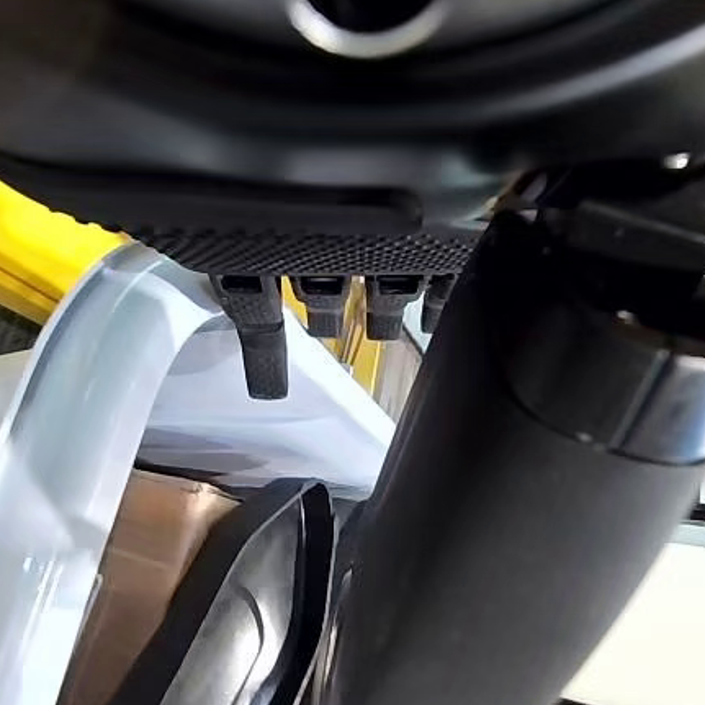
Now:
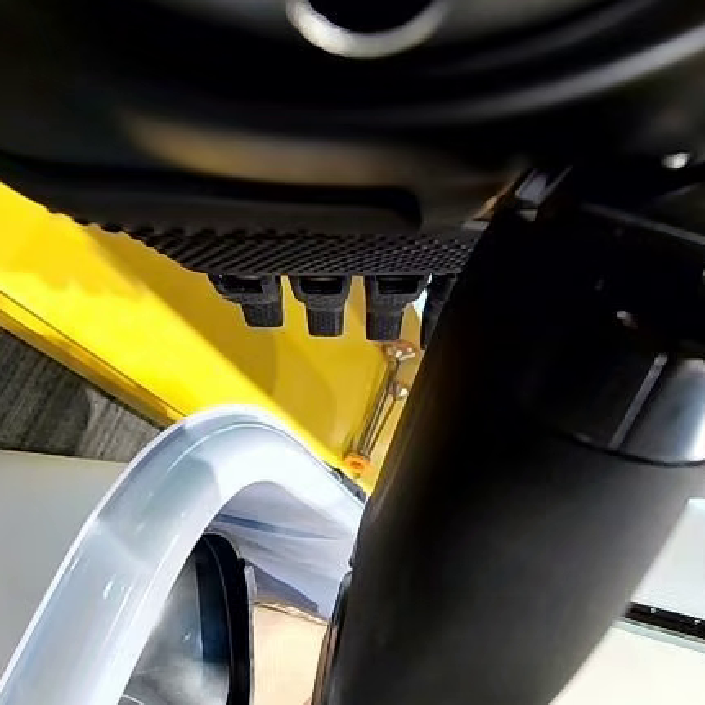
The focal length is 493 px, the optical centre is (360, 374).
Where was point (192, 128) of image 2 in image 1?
on the gripper
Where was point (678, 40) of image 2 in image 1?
on the gripper
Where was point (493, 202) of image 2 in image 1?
on the gripper
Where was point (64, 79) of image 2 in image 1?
on the gripper
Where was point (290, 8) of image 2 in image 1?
on the gripper
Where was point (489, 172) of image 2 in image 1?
on the gripper
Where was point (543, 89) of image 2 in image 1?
on the gripper
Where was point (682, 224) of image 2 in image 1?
on the gripper
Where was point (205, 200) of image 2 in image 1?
on the gripper
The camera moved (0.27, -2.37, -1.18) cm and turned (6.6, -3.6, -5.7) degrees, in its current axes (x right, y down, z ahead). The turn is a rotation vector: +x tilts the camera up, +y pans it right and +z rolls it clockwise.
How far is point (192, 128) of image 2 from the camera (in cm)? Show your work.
In image 1: it moves with the camera, so can't triangulate
Depth ≈ 4.9 cm
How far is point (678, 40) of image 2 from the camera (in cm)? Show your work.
In image 1: it moves with the camera, so can't triangulate
Depth ≈ 3.9 cm
